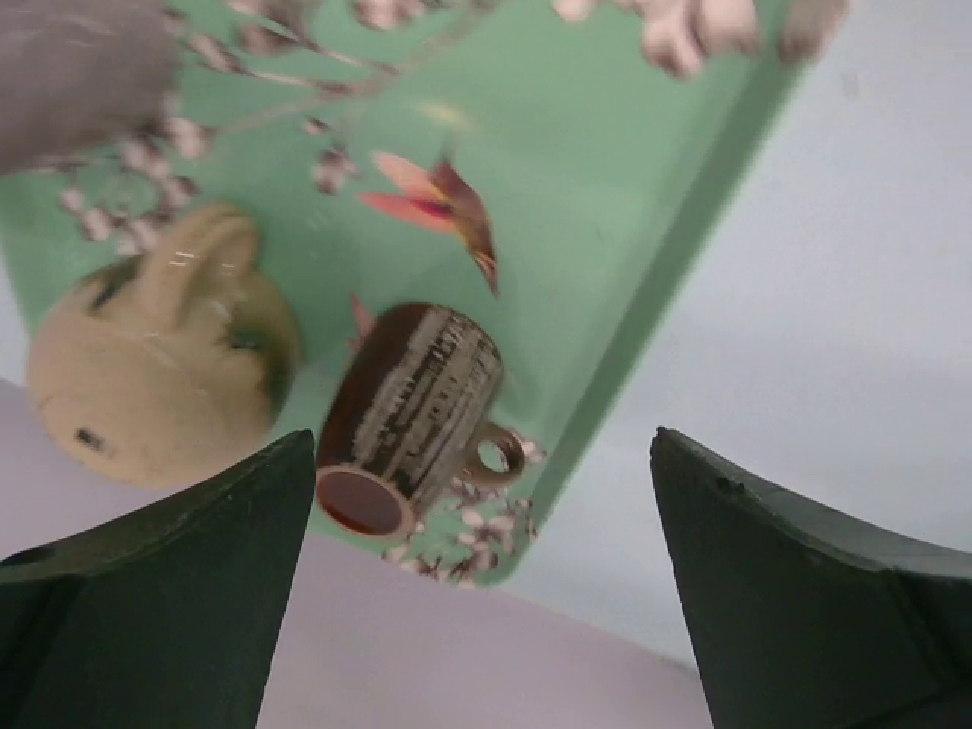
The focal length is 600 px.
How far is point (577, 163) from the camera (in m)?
0.208
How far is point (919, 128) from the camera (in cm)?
17.8
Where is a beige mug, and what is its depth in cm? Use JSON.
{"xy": [163, 360], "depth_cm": 22.1}
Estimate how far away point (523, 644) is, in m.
0.447
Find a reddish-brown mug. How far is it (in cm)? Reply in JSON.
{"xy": [406, 426], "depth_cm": 21.6}
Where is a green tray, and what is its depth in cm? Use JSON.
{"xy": [602, 163], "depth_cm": 20.6}
